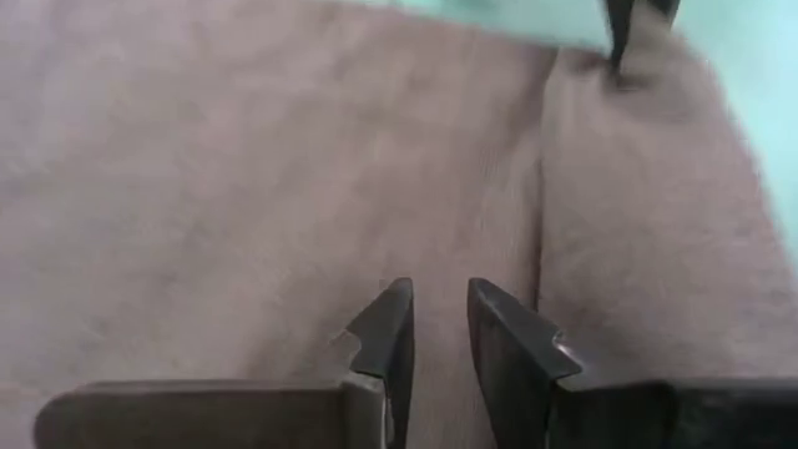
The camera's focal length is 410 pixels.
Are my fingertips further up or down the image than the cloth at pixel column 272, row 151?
Down
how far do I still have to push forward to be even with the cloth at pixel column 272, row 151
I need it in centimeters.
7.6 centimeters
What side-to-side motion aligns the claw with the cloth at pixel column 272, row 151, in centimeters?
Left: 6.6 centimeters
